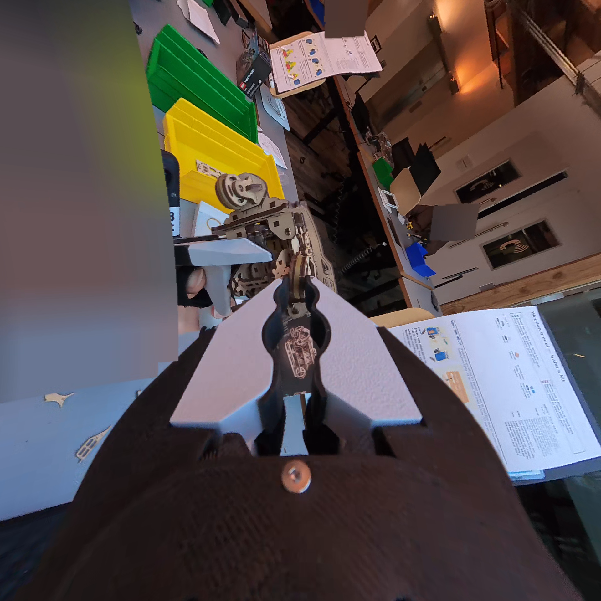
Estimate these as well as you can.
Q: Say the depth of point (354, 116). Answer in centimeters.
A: Around 233.8 cm
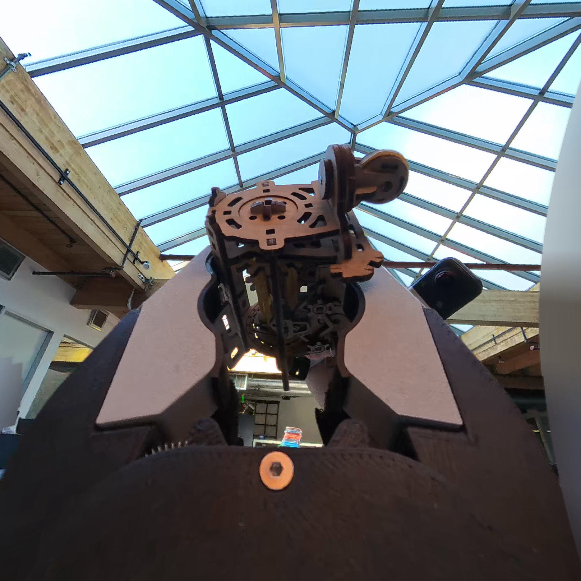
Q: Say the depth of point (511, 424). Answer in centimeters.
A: Around 6.3 cm
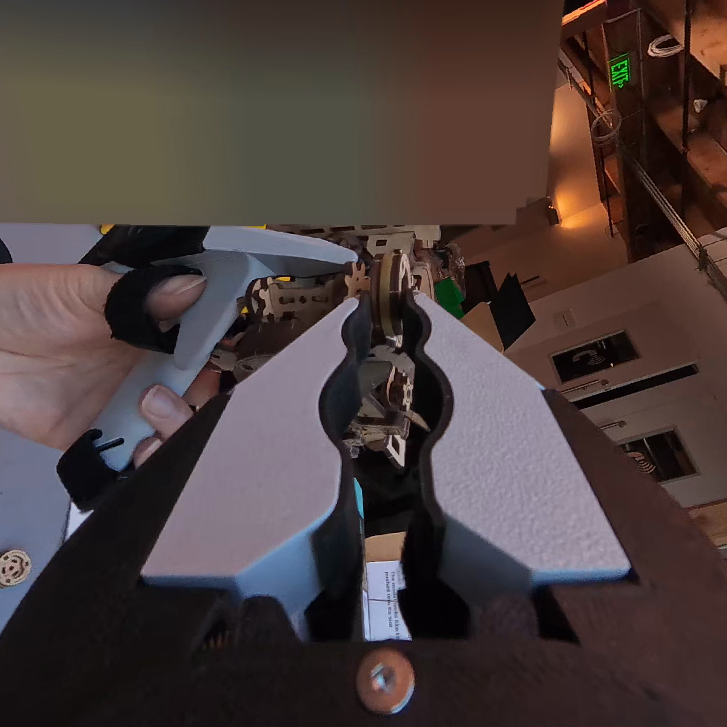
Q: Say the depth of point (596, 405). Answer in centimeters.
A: Around 477.0 cm
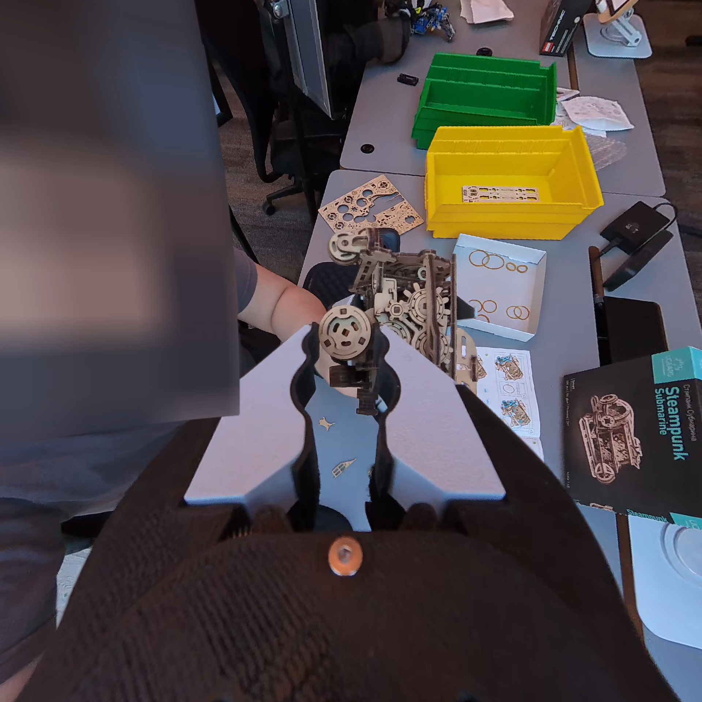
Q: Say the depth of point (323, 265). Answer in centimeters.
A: Around 60.5 cm
